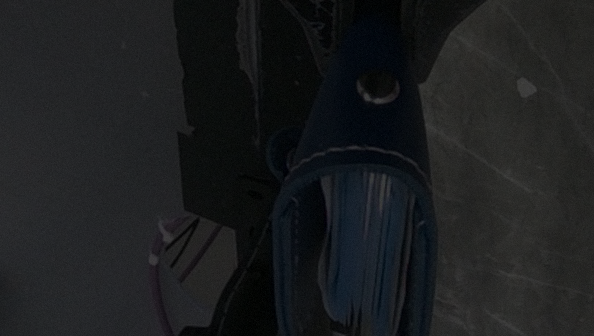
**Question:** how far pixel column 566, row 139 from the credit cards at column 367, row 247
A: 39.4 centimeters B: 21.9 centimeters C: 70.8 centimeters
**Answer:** B

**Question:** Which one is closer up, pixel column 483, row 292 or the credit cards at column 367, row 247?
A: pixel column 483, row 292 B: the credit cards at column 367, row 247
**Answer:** B

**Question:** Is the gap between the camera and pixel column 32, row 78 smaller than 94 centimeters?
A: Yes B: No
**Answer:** A

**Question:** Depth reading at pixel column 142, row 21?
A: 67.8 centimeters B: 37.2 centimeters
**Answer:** B

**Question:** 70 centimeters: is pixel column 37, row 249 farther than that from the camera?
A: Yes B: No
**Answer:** B

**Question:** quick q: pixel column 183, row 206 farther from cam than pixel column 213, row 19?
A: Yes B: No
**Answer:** A

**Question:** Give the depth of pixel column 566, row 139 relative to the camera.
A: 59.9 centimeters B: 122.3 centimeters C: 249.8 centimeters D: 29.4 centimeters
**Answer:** D

